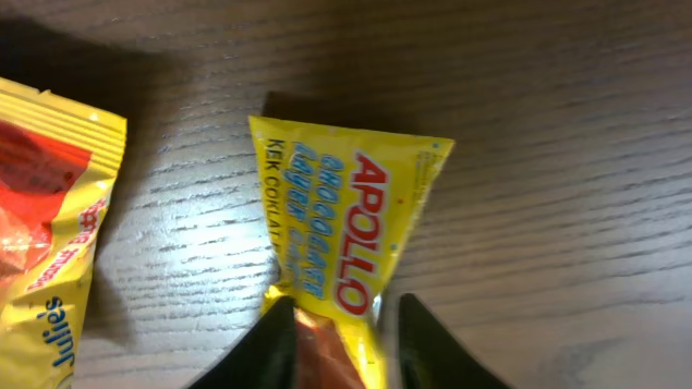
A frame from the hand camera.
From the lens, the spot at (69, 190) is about 3 inches away.
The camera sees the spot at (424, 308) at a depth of 3 inches.
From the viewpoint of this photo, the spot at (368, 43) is 4 inches away.
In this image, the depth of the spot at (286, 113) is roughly 4 inches.
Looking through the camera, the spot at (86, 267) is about 4 inches away.
